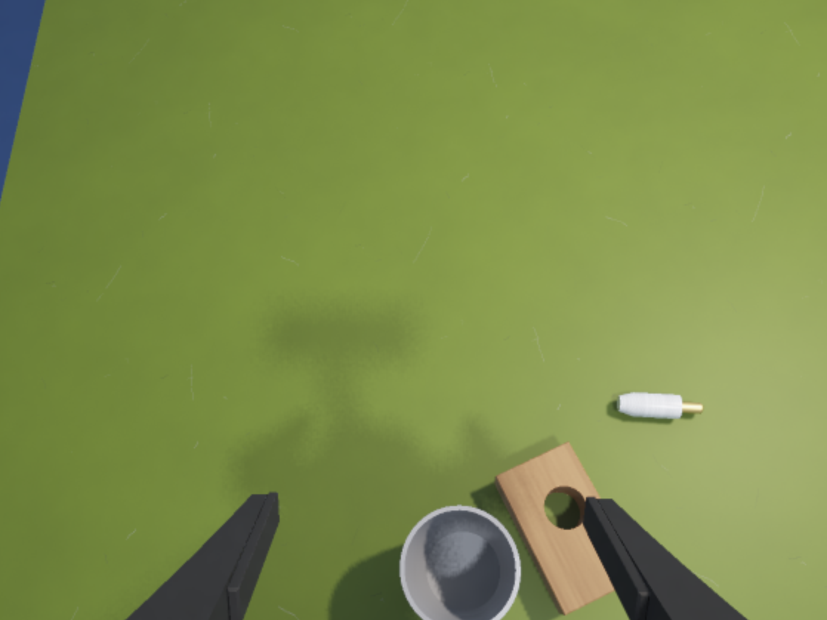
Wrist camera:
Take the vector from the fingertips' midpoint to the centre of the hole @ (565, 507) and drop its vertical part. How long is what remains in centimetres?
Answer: 5.2
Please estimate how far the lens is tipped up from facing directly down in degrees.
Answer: 26
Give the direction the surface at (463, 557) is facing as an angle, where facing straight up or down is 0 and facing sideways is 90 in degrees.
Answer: 0
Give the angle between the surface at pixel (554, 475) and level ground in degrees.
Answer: 0
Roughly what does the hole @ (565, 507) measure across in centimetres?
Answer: 1.9
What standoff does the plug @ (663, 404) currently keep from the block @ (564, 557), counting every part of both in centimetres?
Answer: 3.3
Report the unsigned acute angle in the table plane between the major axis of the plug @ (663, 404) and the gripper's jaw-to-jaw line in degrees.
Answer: 5
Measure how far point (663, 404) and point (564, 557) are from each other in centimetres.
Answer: 8.8
